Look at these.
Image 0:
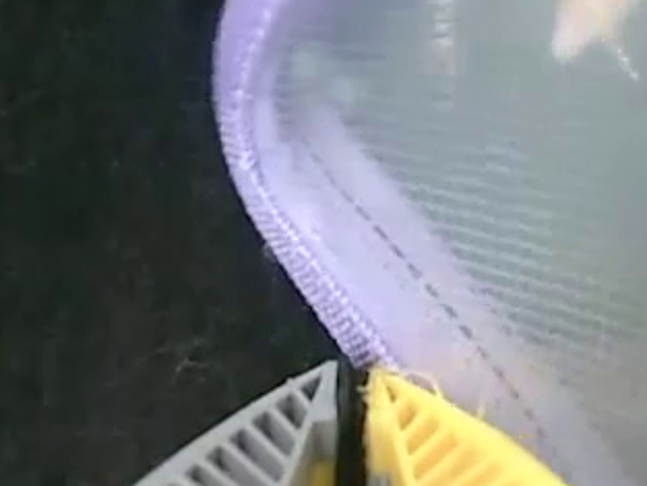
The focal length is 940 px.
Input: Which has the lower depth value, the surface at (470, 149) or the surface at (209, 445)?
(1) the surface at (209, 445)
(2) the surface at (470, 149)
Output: 1
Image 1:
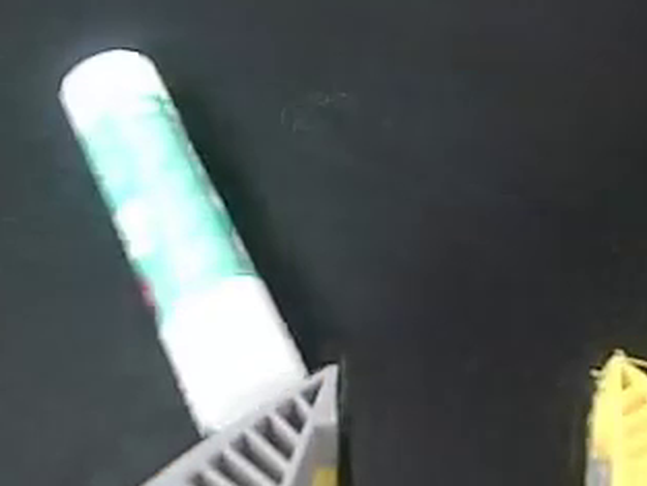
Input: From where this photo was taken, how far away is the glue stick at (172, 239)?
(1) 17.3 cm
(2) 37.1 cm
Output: 1
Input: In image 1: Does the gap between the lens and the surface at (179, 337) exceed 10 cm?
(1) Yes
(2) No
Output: 1
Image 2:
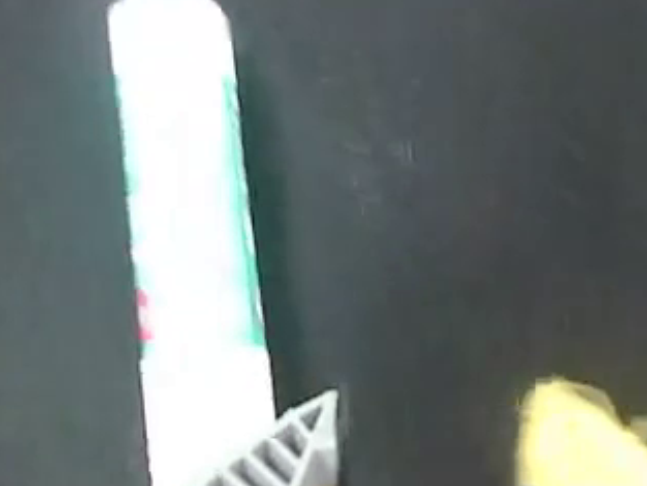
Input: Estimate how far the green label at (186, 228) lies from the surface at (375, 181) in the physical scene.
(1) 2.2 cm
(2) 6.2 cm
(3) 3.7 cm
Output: 3
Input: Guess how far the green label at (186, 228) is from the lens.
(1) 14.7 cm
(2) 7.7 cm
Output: 1
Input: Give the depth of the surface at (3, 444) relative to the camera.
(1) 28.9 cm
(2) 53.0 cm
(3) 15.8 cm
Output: 3
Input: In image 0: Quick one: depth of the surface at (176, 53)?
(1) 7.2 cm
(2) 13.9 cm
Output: 2
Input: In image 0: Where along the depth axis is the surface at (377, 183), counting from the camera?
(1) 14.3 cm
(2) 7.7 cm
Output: 1
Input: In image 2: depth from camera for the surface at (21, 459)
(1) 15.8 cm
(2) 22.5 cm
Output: 1
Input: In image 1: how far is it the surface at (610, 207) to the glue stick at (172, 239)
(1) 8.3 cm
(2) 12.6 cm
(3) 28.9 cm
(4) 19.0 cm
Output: 1
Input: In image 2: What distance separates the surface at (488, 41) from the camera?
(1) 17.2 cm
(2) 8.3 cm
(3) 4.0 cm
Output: 1
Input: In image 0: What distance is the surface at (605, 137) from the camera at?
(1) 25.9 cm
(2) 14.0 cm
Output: 2
